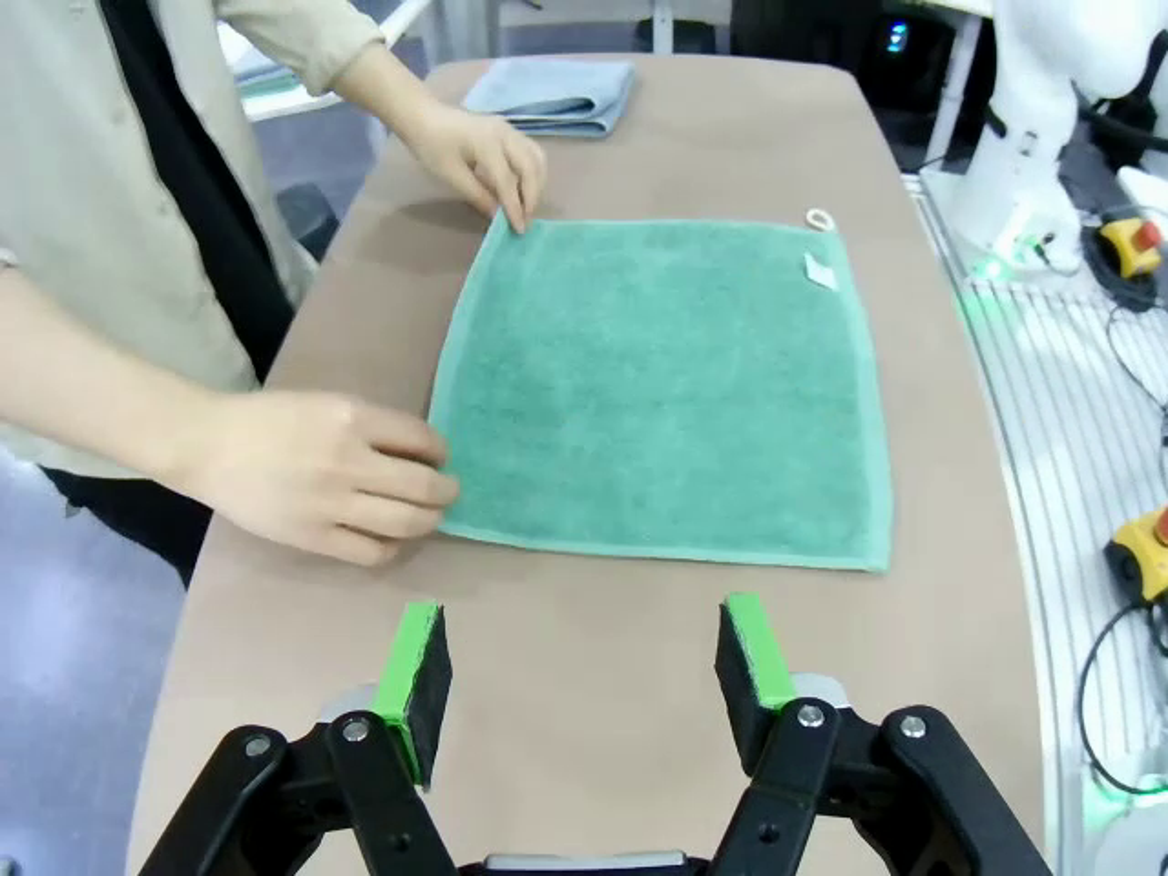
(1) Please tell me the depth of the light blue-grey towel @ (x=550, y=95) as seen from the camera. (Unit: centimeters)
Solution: 70.7 centimeters
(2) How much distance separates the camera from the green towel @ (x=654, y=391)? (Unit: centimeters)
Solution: 48.8 centimeters
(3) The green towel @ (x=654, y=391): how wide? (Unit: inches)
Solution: 13.4 inches
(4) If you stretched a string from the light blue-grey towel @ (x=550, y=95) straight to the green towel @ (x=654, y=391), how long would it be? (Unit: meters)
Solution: 0.444 meters
